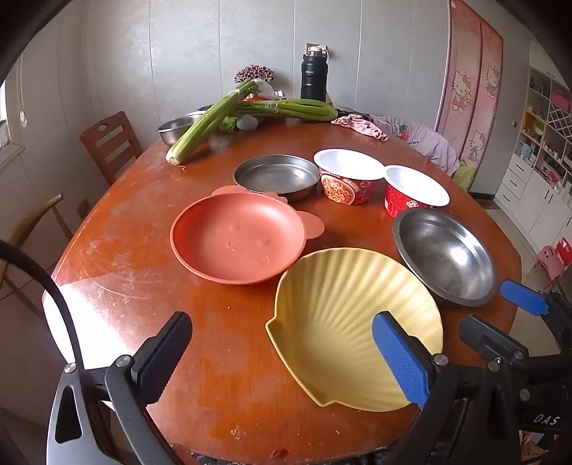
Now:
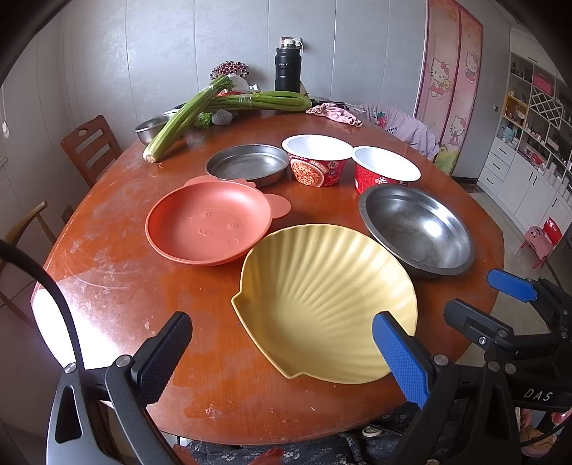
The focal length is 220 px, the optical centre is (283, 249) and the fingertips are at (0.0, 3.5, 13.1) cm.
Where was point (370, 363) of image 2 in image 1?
[395, 391]
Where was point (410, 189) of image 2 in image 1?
[440, 214]
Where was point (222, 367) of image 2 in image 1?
[250, 389]
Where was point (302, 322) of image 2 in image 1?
[333, 349]
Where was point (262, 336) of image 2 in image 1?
[295, 362]
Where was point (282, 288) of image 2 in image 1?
[314, 313]
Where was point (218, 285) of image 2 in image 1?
[248, 305]
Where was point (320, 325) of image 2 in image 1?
[351, 352]
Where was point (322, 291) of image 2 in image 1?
[353, 317]
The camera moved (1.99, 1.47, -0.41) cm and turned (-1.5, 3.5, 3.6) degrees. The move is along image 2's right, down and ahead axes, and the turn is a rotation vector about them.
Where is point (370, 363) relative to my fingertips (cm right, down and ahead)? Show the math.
Match in image 1: (395, 391)
Lens distortion: too large to triangulate
Depth ≈ 13.5 cm
Right of the camera ≈ 6.3 cm
Down from the camera ≈ 8.3 cm
From the fingertips = (right, down, depth) - fingertips = (6.3, 8.3, 13.5) - (0.0, 3.5, 13.1) = (6.3, 4.8, 0.4) cm
Between the fingers? no
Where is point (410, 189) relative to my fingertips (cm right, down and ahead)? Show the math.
Match in image 1: (440, 214)
Lens distortion: large, but it has little effect on this depth
Corrected for the turn = (440, 214) rotated by (1.5, -3.5, -3.6) degrees = (419, 201)
Disparity in y = 201 - 189 = 12 px
Pixels from centre = 201 - 249 = -48 px
Depth = (focal length * move down - pixels from centre * move ahead) / disparity = (220 * 1.47 - (-48) * (-0.41)) / 12 = (323.4 - 19.68) / 12 = 303.72 / 12 = 25.3 cm
Right of the camera ≈ 17.2 cm
Down from the camera ≈ -8.0 cm
From the fingertips = (right, down, depth) - fingertips = (17.2, -8.0, 25.3) - (0.0, 3.5, 13.1) = (17.2, -11.5, 12.2) cm
Between the fingers? no
